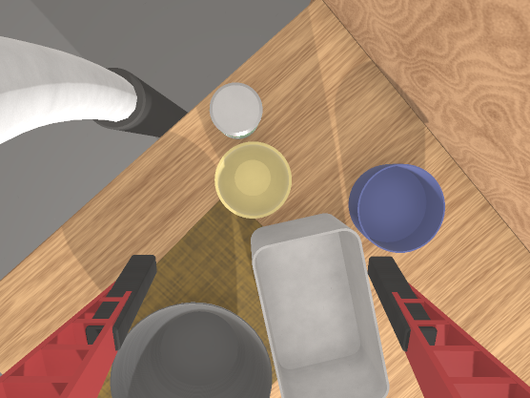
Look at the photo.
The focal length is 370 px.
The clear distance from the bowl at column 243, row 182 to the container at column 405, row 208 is 10.1cm.
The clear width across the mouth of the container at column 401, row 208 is 12.7cm.
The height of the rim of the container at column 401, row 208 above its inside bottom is 4.9cm.
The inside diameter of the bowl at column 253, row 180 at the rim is 10.2cm.
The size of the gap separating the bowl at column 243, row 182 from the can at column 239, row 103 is 0.8cm.
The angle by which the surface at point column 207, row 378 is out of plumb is 89°.
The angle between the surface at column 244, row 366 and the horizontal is 57°.
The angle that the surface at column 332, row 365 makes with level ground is 89°.
